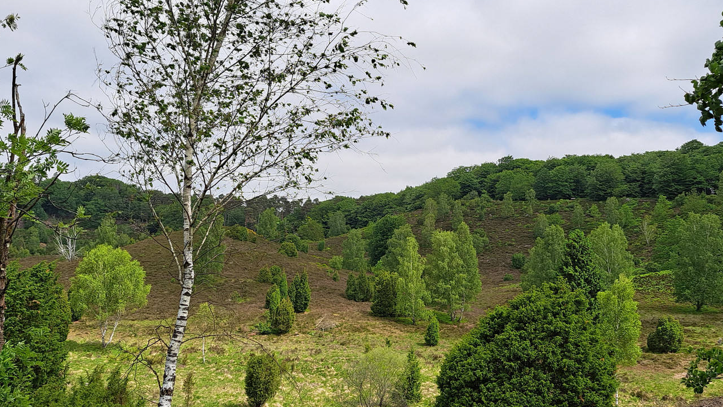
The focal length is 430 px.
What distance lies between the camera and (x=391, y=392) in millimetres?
15265

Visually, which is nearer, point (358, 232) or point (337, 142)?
point (337, 142)

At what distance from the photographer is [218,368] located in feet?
77.5

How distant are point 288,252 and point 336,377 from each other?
33982 millimetres

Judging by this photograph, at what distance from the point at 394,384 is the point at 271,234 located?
46437 millimetres

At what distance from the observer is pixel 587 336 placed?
796 centimetres

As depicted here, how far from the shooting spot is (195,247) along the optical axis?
368 inches

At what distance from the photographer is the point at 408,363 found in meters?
17.5

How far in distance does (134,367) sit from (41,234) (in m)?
83.6

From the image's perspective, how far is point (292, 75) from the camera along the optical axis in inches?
279

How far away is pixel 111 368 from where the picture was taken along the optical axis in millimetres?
23041

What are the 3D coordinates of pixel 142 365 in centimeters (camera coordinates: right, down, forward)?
(-368, 275, 742)

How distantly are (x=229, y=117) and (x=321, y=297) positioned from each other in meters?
37.0

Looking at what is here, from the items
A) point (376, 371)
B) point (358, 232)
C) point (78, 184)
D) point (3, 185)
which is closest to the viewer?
point (3, 185)

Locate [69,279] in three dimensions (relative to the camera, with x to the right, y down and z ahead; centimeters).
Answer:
(-2627, 696, 4025)

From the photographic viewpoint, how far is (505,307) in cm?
861

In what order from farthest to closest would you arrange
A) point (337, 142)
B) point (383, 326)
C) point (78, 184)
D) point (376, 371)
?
point (383, 326), point (376, 371), point (337, 142), point (78, 184)

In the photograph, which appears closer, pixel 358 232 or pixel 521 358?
pixel 521 358

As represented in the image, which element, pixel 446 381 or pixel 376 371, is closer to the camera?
pixel 446 381

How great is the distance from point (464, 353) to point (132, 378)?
19.7 m

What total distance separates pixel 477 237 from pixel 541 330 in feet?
203

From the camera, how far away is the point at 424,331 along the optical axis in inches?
1295

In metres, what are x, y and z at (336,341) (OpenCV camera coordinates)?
(-1.55, 9.12, 28.21)
